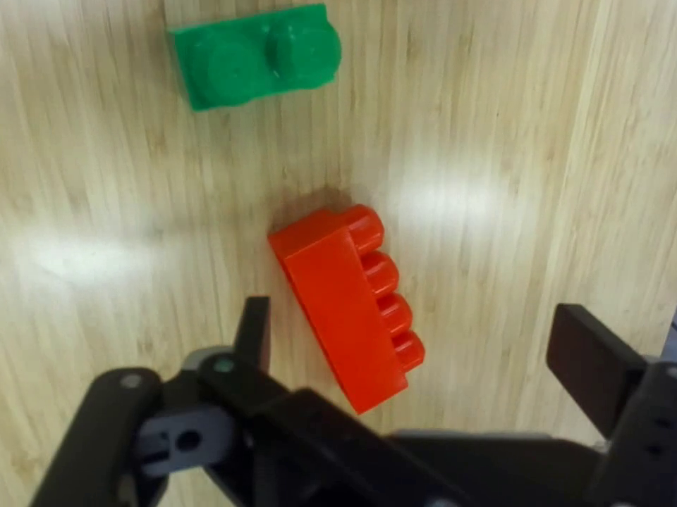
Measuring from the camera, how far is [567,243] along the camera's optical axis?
1.218 ft

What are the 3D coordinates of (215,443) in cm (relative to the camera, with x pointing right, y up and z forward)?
(-2.7, -4.2, 11.4)

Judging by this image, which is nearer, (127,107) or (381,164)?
(127,107)

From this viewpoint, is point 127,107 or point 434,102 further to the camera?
point 434,102

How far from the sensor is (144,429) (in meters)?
0.097

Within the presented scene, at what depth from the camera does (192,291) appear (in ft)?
0.910

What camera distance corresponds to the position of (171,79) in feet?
0.757

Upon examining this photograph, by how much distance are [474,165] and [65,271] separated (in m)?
0.232

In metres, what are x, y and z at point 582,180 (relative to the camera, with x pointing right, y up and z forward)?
(0.163, 0.049, 0.353)

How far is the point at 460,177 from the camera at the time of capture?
1.025 feet

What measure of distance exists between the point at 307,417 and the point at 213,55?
0.466ft

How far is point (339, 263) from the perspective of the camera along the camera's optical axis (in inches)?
10.39

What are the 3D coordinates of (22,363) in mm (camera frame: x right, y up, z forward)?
(-161, -56, 259)

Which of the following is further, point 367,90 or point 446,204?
point 446,204

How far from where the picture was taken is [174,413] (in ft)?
0.353

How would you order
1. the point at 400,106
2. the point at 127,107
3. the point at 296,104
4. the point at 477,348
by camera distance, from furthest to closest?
the point at 477,348
the point at 400,106
the point at 296,104
the point at 127,107

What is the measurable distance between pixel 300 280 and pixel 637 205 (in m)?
0.270

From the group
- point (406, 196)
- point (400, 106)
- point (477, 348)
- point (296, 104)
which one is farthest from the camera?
point (477, 348)

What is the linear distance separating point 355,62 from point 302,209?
8.0 cm

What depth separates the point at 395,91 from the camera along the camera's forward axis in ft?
0.899

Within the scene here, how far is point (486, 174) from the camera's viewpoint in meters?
0.319

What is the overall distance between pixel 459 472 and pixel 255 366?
0.050 meters

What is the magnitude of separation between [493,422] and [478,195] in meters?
0.206
